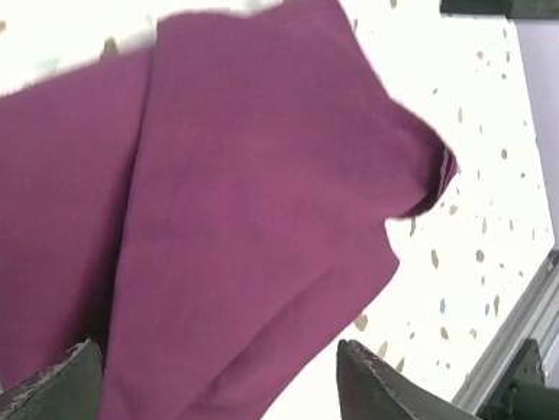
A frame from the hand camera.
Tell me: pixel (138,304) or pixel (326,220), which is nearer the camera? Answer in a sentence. Pixel (138,304) is nearer.
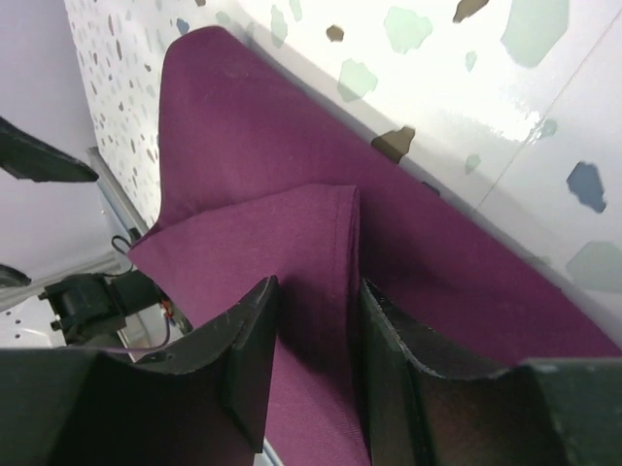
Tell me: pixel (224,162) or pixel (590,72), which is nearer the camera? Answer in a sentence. Pixel (590,72) is nearer.
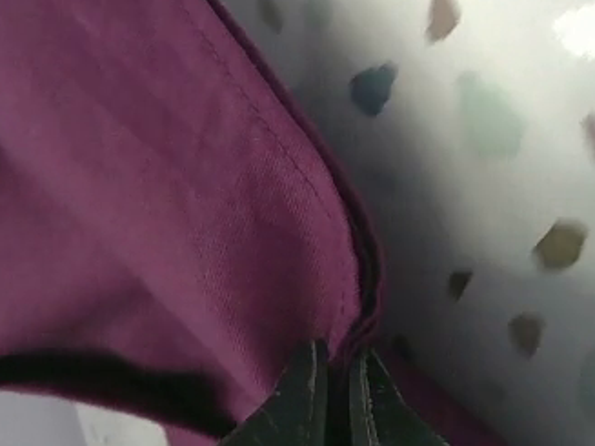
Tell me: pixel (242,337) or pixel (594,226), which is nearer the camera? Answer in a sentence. Pixel (594,226) is nearer.
